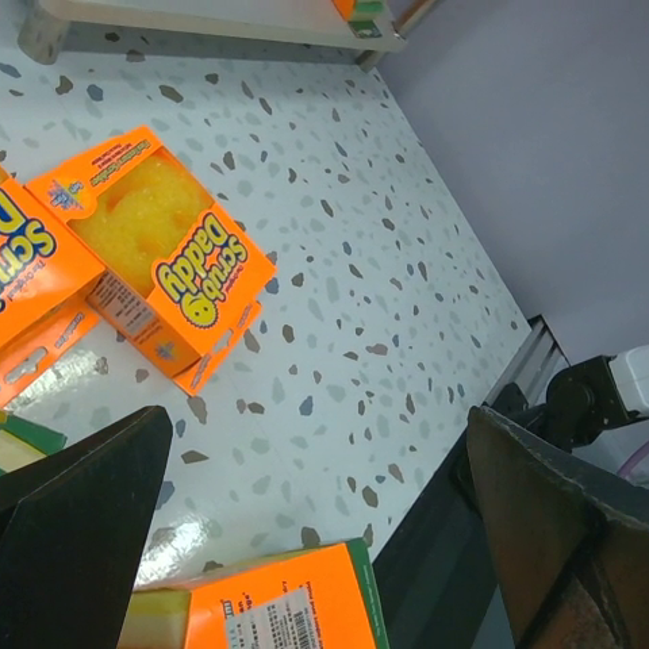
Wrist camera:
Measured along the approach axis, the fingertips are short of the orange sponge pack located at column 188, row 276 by 0.16 m.
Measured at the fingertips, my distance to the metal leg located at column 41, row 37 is 0.35 m.
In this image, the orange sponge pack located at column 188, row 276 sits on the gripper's left.
